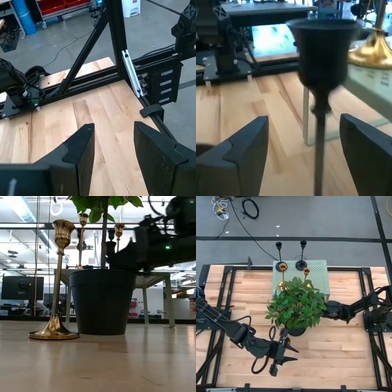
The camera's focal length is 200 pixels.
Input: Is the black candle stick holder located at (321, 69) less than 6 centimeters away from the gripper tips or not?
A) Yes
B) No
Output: A
